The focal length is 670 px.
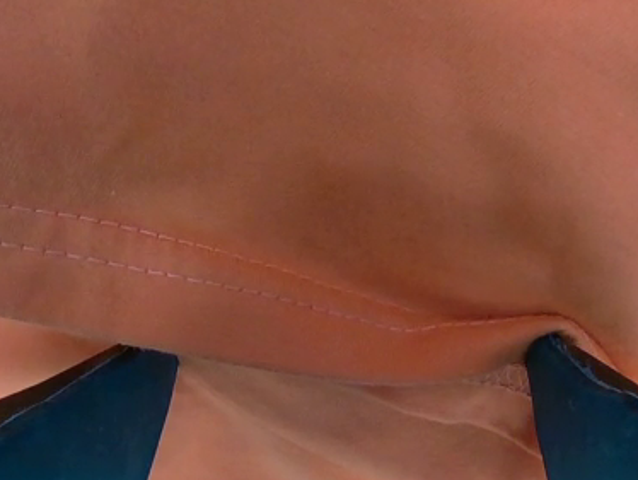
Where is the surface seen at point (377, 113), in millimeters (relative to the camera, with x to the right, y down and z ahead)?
(11, -22, 119)

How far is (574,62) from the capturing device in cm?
11.4

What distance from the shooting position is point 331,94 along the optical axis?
0.118 metres

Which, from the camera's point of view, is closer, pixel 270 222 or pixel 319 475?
pixel 270 222

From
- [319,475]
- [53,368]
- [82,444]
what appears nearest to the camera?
[82,444]

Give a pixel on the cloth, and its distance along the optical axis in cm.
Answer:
[394,77], 11.6 cm

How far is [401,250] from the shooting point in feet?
0.419

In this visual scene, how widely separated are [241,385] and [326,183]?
5.1 cm

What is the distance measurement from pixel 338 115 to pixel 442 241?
0.101ft

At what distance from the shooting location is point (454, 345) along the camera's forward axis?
0.131 meters

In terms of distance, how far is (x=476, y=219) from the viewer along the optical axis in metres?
0.124

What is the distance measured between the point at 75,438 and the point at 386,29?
0.083m

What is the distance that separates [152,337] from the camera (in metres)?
0.125

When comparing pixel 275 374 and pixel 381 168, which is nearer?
pixel 381 168

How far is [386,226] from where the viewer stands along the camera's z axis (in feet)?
0.414

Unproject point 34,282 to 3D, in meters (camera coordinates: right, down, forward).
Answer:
(-0.051, 0.008, 0.124)

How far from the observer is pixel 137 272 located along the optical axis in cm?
12.4

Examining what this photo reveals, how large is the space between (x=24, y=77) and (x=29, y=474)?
0.063 metres
